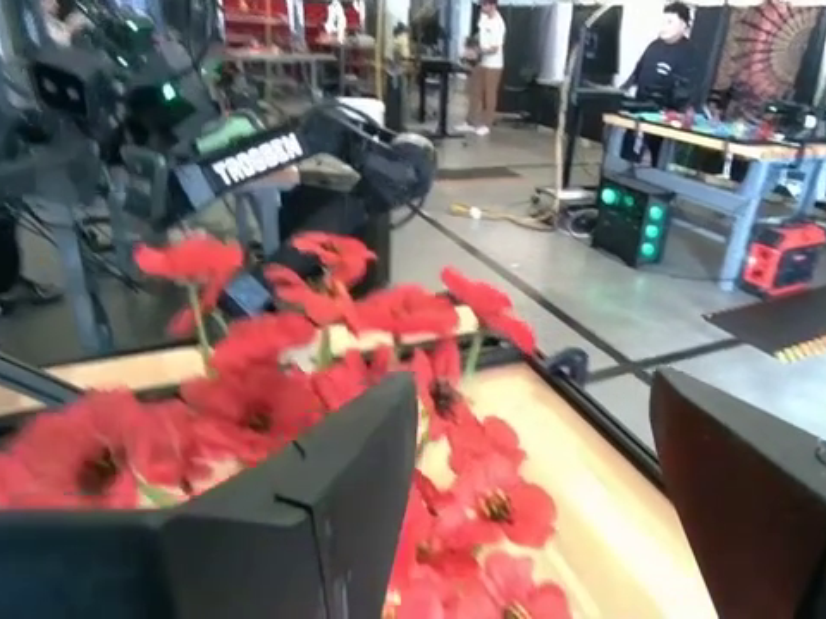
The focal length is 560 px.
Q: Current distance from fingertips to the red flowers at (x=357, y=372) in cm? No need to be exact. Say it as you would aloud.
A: seven centimetres
